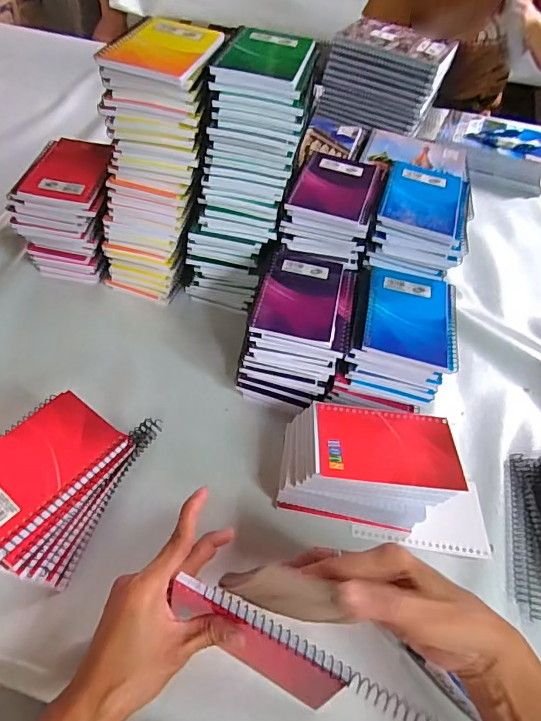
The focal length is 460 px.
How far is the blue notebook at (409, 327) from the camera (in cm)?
47.7
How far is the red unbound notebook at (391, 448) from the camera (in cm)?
43.1
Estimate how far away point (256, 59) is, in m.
0.45
